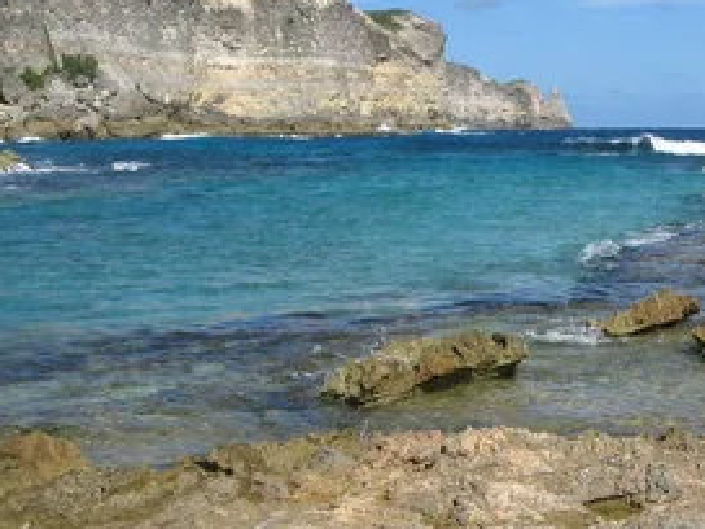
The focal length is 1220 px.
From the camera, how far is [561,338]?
54.1 ft

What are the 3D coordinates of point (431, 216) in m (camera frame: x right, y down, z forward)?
(2.37, -1.42, 36.30)

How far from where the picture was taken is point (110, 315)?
63.7 feet

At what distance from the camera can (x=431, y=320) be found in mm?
18394

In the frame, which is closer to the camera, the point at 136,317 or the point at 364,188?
the point at 136,317

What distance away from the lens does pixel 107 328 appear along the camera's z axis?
1827cm

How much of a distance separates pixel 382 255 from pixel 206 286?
5.64 m

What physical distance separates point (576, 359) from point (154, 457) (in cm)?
593

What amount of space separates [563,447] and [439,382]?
4.35 m

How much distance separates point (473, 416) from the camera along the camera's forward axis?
12635 millimetres

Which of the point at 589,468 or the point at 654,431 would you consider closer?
the point at 589,468

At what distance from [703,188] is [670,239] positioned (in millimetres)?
21591

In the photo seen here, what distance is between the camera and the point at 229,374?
14842mm

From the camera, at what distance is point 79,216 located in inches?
1428

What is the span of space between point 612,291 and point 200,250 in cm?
1074

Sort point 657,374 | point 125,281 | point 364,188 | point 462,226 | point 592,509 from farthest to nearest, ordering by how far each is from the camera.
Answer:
point 364,188
point 462,226
point 125,281
point 657,374
point 592,509

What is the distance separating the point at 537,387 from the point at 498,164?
55.8m

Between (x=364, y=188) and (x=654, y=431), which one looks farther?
(x=364, y=188)

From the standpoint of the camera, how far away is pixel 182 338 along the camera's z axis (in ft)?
56.8

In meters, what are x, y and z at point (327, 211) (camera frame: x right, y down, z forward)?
(-0.74, -1.65, 38.38)

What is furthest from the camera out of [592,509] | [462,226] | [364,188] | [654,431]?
[364,188]

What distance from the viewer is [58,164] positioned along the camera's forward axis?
2585 inches

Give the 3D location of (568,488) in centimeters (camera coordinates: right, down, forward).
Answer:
(155, 161, 864)
